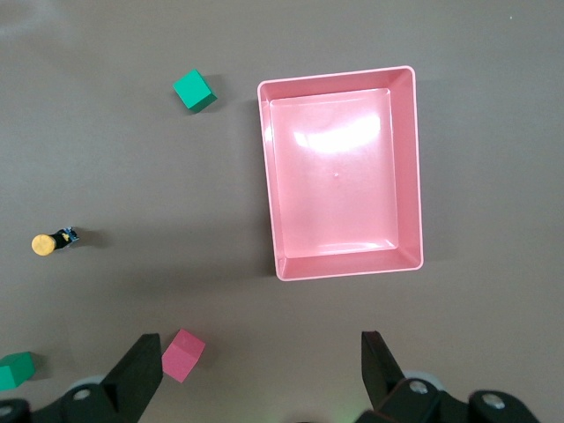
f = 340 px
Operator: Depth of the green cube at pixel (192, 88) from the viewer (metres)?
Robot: Roughly 0.577 m from the viewpoint.
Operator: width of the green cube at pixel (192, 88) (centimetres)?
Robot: I'd say 5.0 cm.
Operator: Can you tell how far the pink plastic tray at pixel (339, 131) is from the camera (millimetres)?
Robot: The pink plastic tray at pixel (339, 131) sits about 623 mm away.
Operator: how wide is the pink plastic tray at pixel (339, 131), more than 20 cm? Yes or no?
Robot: Yes.
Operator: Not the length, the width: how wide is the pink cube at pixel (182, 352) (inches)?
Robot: The pink cube at pixel (182, 352): about 2.4 in.
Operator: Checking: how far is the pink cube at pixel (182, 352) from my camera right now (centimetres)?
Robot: Roughly 64.0 cm.
